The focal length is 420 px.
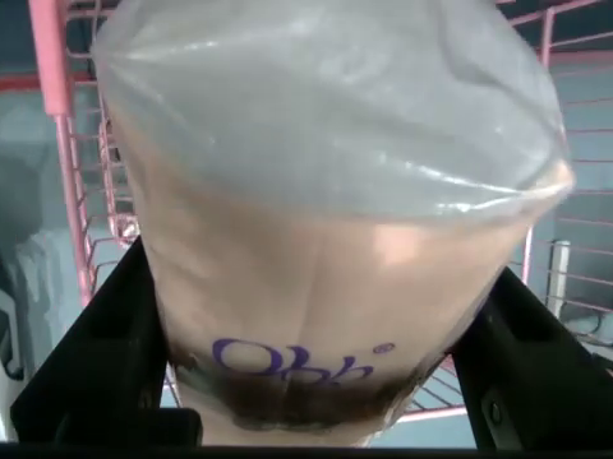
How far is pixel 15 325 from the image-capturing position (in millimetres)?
668

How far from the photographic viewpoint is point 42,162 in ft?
2.565

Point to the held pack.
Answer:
(335, 191)

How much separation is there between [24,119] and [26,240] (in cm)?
24.4

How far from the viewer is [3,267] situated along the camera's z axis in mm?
799

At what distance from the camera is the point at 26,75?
2.395ft

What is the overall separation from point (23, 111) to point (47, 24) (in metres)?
0.681

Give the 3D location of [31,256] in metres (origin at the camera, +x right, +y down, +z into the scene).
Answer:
(-0.575, 0.058, 0.817)

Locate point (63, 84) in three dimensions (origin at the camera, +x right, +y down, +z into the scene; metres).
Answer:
(-0.131, -0.078, 0.212)

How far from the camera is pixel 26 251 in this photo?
2.658 ft

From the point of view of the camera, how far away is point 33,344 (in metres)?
0.869

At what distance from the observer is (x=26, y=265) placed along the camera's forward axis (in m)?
0.817

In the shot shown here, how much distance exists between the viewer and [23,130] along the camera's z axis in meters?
0.752
